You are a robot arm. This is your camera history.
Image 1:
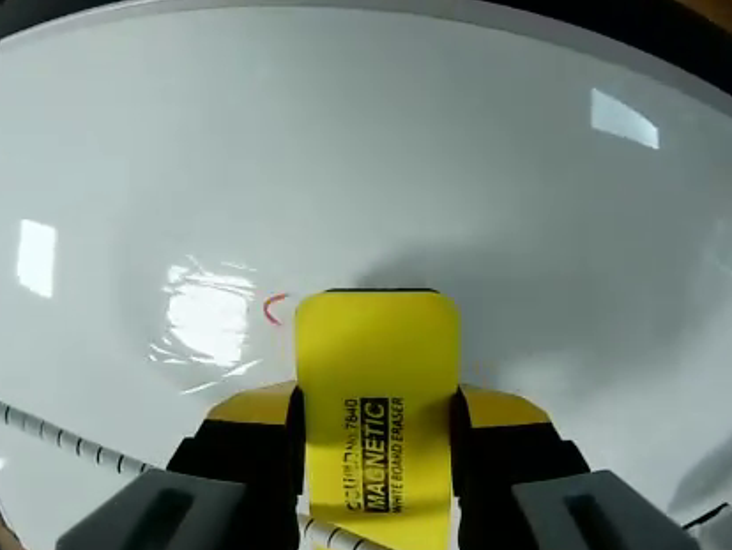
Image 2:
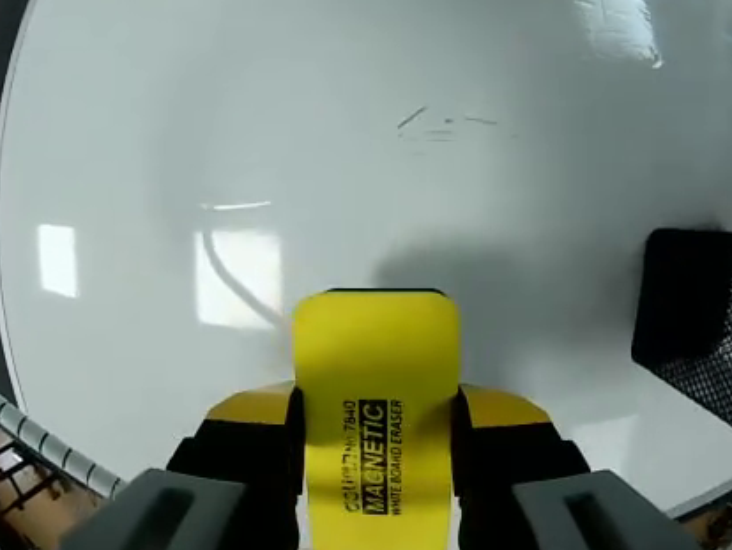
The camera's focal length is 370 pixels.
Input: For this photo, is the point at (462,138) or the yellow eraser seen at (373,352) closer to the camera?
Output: The yellow eraser seen at (373,352).
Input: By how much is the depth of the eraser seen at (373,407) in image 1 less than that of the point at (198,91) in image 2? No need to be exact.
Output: 0.06m.
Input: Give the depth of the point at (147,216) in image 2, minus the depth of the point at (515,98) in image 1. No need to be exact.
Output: 0.03m.
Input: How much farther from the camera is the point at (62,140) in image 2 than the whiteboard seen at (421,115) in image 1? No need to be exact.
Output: 0.03m.
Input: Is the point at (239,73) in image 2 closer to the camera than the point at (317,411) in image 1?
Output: No.
